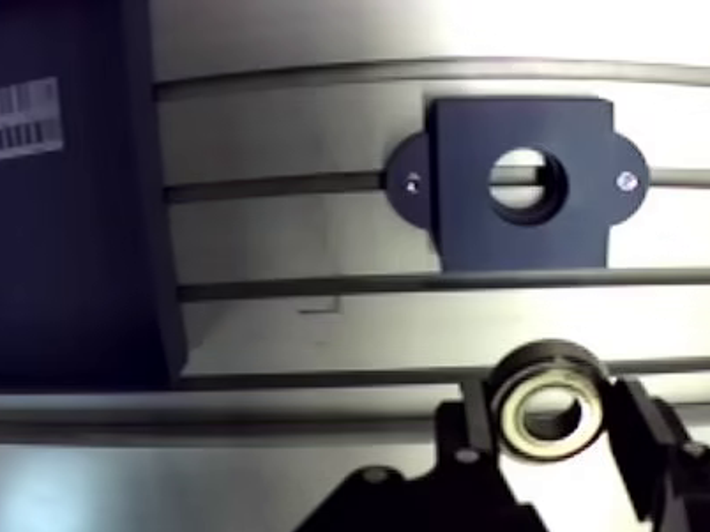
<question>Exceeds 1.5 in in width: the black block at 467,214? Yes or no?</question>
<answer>yes</answer>
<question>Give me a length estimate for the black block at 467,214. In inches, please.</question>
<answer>4.7</answer>
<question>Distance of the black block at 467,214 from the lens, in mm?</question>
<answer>283</answer>
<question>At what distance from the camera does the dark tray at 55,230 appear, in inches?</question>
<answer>11.7</answer>
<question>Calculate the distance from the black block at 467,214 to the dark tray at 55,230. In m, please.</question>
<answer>0.202</answer>
